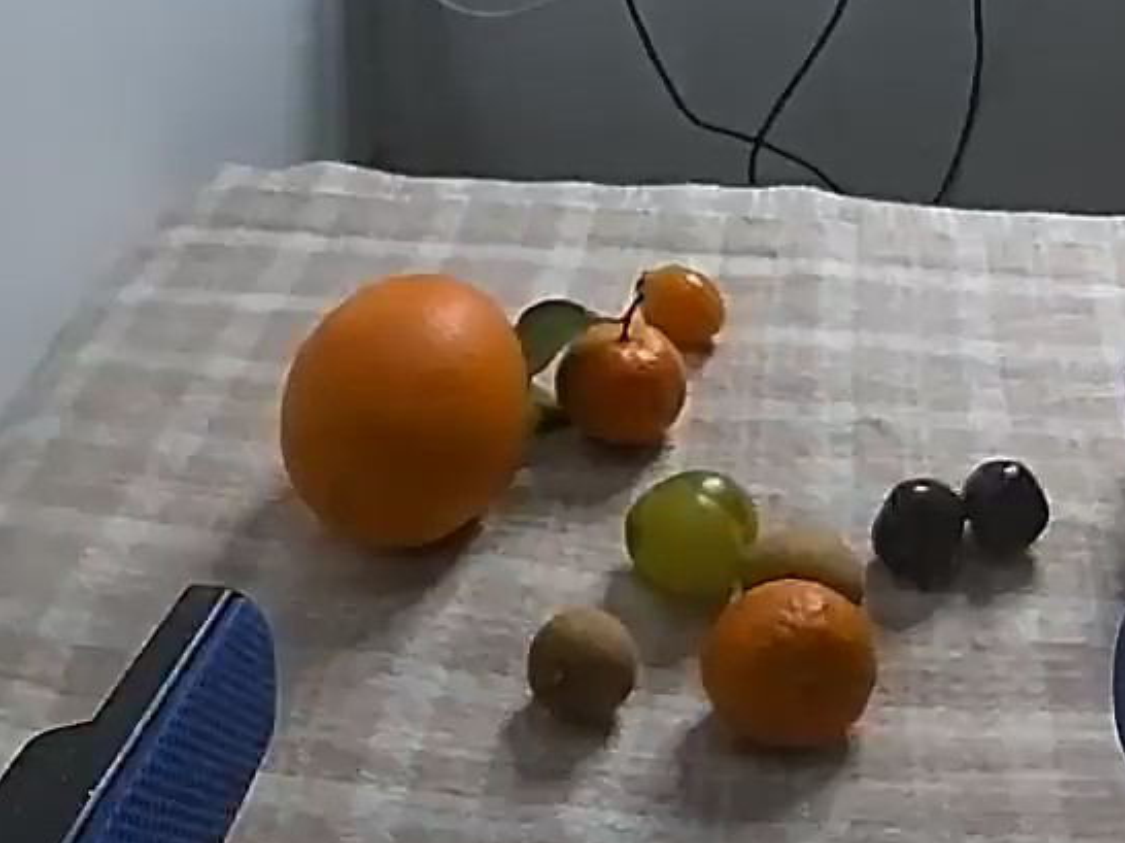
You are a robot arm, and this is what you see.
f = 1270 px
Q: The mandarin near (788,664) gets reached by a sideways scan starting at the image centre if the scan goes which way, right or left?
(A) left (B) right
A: B
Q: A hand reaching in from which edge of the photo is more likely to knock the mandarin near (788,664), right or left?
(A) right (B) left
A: A
